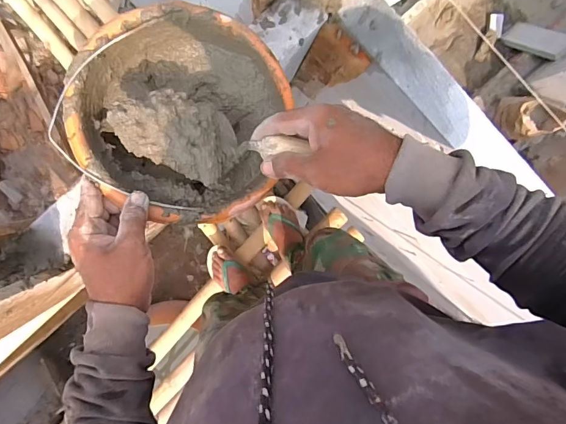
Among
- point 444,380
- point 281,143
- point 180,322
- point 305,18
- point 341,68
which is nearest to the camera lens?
point 444,380

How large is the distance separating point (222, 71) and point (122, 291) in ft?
0.952

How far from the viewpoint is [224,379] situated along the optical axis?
12.91 inches

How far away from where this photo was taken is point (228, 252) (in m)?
1.432

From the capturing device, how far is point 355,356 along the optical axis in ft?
0.923

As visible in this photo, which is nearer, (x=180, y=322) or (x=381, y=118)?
(x=381, y=118)

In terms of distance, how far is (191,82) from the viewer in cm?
51.3

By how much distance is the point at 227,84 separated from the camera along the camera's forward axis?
1.691 ft

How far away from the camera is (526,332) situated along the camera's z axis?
34.1cm

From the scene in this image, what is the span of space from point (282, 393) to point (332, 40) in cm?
57.8

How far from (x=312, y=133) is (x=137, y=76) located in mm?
264

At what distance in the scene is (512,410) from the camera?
0.223m

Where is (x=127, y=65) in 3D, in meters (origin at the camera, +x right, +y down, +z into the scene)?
(-0.193, -0.182, 0.498)

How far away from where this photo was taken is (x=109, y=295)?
398mm

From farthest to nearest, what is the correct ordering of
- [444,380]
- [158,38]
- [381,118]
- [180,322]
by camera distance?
1. [180,322]
2. [381,118]
3. [158,38]
4. [444,380]

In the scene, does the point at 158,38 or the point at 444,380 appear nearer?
the point at 444,380

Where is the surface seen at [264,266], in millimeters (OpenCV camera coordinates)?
(-67, 193, 1491)

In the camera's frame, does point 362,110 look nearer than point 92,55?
No

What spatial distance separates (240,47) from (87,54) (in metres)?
0.172

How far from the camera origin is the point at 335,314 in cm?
35.0

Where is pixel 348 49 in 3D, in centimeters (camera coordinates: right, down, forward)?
(10.6, -26.5, 67.4)

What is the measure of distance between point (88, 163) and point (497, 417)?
0.415 meters

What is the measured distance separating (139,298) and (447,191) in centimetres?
30.4
